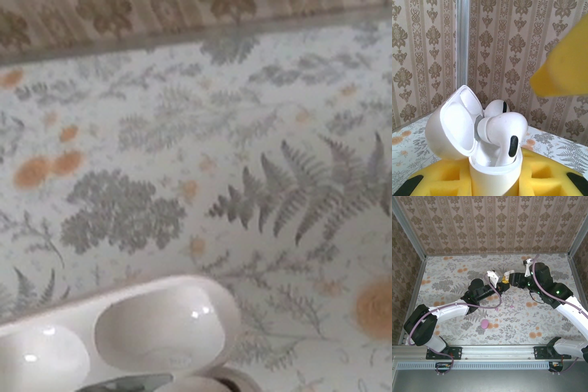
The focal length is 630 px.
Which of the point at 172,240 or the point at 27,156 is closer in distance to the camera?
the point at 172,240

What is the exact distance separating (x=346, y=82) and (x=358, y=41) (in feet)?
0.150

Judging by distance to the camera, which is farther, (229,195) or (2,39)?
(2,39)

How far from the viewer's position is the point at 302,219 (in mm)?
488

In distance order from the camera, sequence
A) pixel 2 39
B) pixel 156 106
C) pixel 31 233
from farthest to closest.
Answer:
pixel 2 39 > pixel 156 106 > pixel 31 233

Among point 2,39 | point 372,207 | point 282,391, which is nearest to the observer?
point 282,391

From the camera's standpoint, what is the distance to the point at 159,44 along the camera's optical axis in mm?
683

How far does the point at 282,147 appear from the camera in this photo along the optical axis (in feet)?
1.754

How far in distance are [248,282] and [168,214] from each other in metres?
0.101

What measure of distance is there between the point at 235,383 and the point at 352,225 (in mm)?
366

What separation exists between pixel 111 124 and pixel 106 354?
0.517m

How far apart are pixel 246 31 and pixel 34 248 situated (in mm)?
295

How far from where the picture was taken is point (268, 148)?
53.8cm

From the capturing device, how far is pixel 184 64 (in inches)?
25.04

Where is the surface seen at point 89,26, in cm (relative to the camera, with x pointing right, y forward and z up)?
(-12.2, 72.5, 19.0)

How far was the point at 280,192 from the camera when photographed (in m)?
0.509

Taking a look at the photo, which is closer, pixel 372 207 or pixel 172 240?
pixel 372 207

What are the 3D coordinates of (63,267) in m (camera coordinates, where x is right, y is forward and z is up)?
(-0.117, 0.541, -0.063)

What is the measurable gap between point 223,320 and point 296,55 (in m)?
0.498

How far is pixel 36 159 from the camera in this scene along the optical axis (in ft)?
2.082

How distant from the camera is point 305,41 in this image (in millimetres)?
595

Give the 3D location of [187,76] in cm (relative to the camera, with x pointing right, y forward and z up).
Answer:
(-1.0, 62.5, 11.4)

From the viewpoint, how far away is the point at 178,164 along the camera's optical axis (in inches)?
22.13
